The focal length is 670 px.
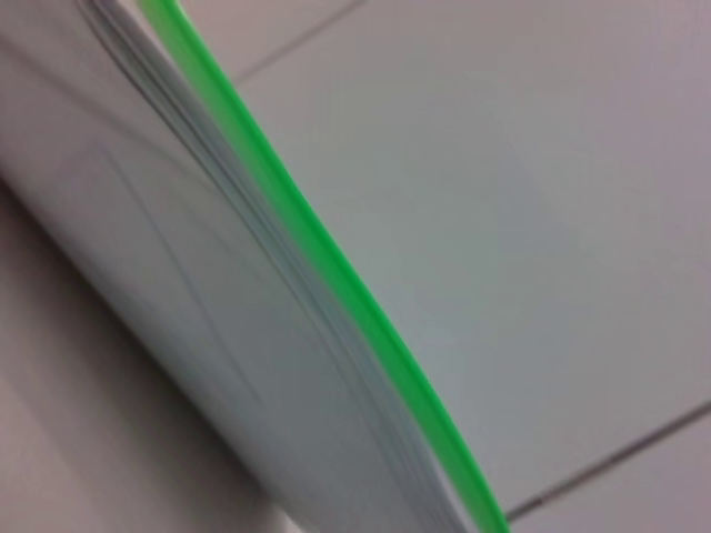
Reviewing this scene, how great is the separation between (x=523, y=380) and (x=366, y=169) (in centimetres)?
17.9

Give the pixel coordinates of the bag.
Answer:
[167, 255]

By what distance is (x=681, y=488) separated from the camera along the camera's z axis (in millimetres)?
397

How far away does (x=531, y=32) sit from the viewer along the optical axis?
465mm

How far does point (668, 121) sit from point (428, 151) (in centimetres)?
15.4

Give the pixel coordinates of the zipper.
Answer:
[322,251]

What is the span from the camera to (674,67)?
0.436 metres

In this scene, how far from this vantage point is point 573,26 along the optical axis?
18.07 inches

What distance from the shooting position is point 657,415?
0.405 meters

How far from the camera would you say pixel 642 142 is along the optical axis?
0.435m

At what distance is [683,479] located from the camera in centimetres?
39.8

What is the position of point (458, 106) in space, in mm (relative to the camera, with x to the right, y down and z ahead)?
(66, -112, 467)

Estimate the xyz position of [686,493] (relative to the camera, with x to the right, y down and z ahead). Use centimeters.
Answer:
(18.9, 13.2, 39.7)

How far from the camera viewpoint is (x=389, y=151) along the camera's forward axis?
0.472 meters

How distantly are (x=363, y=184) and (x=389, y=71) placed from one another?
85 mm

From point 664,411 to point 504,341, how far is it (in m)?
0.100
